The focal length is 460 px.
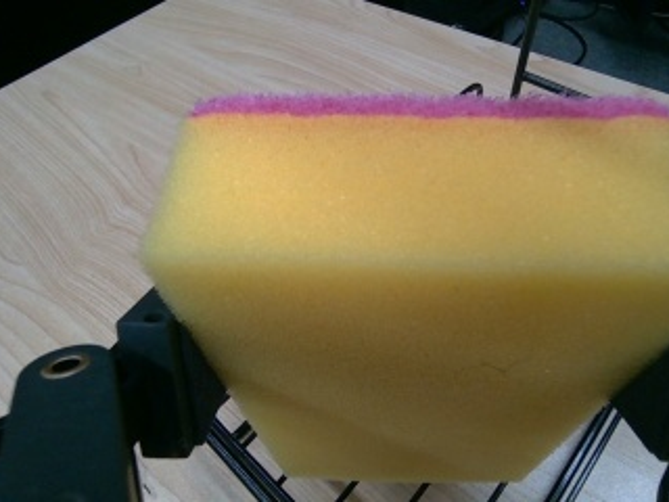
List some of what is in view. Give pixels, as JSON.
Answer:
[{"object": "yellow sponge", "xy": [429, 283]}]

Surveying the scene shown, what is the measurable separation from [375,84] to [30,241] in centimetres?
23.8

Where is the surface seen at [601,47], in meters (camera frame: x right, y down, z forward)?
(0.867, -0.664, 1.405)

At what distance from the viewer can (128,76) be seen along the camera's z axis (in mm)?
369

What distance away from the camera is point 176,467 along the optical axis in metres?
0.187

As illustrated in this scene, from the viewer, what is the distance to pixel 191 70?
0.364 meters

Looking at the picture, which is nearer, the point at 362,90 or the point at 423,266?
the point at 423,266

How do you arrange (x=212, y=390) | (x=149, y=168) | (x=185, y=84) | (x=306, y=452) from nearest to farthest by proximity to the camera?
(x=212, y=390) → (x=306, y=452) → (x=149, y=168) → (x=185, y=84)

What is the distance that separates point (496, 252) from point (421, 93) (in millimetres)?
296

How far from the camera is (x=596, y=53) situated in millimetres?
1389

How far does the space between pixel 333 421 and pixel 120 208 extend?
245 mm

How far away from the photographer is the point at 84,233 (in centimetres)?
27.3

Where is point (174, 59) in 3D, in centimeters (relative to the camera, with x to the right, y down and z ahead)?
(-12.8, -15.4, 37.5)

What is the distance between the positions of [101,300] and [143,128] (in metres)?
0.139

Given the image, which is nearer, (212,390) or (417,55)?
(212,390)

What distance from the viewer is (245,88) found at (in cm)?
33.8

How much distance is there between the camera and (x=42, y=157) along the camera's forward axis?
0.320 meters

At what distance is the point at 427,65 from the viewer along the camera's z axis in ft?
1.078
